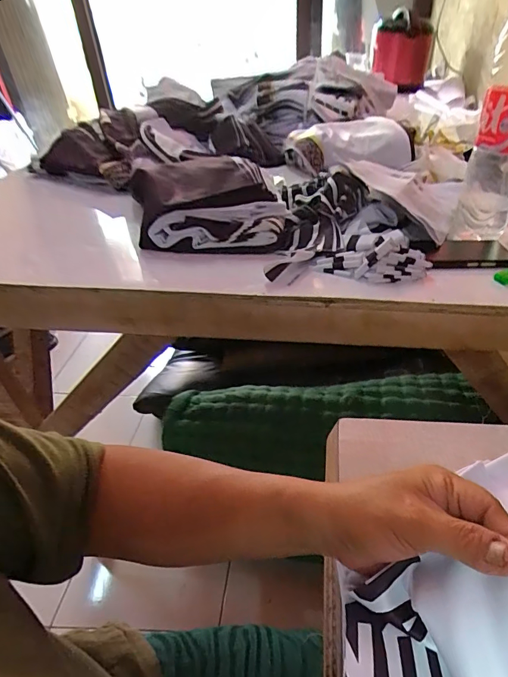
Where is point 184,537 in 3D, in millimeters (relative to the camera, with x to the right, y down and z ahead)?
(-52, 154, 300)

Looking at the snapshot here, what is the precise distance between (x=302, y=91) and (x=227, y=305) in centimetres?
94.9

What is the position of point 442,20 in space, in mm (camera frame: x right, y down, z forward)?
(884, -1408, 2065)

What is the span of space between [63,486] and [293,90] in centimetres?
121.8

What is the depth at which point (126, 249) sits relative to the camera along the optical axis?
3.222ft

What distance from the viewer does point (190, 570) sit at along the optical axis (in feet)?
3.399

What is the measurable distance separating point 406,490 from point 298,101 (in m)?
1.231

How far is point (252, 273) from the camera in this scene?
60.1 centimetres

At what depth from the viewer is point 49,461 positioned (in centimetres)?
30.0

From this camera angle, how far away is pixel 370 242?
1.998 ft

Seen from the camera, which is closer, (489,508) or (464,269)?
(489,508)

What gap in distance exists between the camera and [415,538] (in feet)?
0.708

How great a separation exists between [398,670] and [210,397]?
0.968 metres

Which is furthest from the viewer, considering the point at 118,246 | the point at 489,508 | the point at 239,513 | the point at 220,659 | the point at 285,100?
the point at 285,100

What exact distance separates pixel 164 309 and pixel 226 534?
34.6cm

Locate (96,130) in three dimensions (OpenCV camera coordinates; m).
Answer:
(-0.309, -0.408, 1.005)

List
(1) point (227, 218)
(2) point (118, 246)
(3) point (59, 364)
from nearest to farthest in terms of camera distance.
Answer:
(1) point (227, 218)
(2) point (118, 246)
(3) point (59, 364)

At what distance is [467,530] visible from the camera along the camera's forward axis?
0.206 m

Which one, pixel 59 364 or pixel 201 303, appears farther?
pixel 59 364

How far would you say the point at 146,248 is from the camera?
0.694m

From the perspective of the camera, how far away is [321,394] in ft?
3.455

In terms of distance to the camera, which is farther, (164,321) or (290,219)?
(290,219)

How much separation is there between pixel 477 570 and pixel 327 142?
3.047 ft
